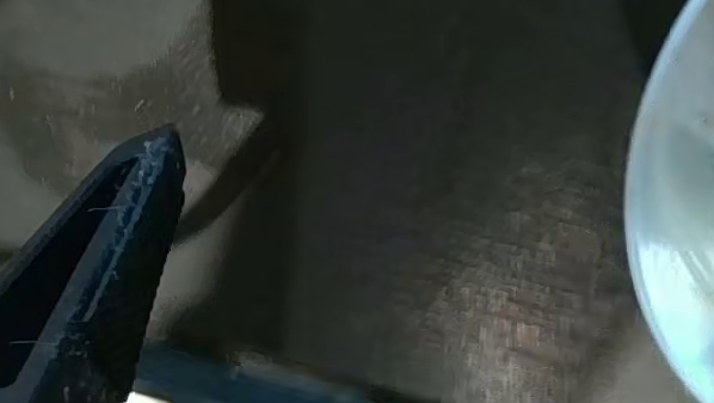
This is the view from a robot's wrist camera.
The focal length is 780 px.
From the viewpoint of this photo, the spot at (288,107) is 16 cm away.
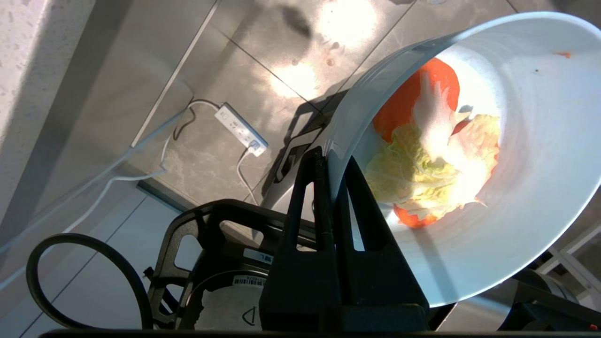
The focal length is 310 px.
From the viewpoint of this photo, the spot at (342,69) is 97 cm away.
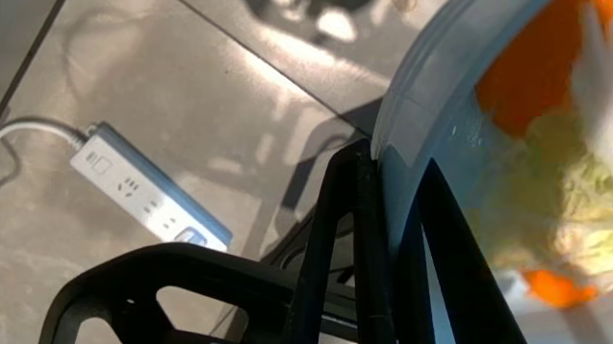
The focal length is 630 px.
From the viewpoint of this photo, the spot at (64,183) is 78 cm away.
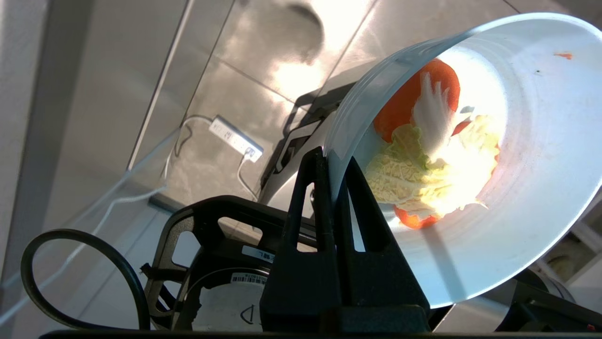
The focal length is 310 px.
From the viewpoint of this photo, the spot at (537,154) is 20 cm away.
